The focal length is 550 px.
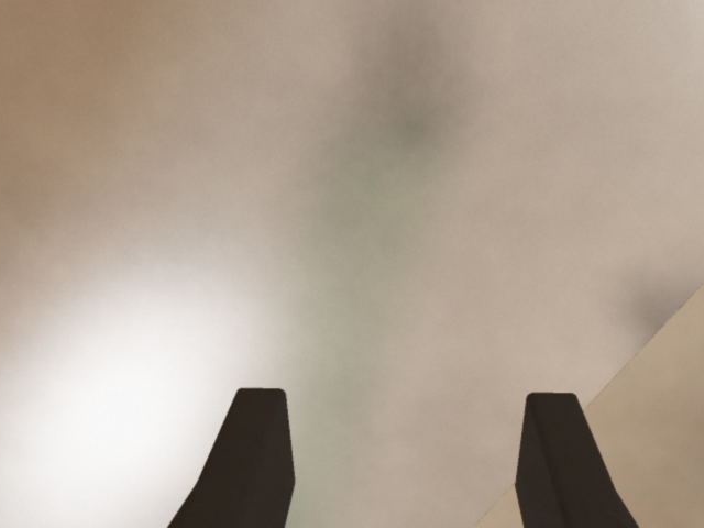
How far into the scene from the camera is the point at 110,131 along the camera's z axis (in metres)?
0.207

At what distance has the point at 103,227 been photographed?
222mm

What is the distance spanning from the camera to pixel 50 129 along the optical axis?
209 mm

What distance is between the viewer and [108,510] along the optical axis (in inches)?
11.16

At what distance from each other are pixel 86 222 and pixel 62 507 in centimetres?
15.5

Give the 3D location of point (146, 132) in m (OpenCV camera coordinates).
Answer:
(-0.073, -0.047, 0.206)

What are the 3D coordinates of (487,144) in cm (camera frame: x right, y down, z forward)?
(4.8, -4.2, 19.4)

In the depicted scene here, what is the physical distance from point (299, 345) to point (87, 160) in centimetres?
10.7

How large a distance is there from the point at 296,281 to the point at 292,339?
0.089 feet

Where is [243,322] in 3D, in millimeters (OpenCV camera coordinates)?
(-44, 24, 233)

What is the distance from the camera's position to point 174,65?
195 mm

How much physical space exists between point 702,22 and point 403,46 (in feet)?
0.320

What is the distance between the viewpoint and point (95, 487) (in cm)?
27.8

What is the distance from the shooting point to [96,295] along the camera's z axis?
0.770ft

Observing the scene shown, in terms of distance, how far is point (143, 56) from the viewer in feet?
0.641

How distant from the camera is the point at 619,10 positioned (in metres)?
0.173
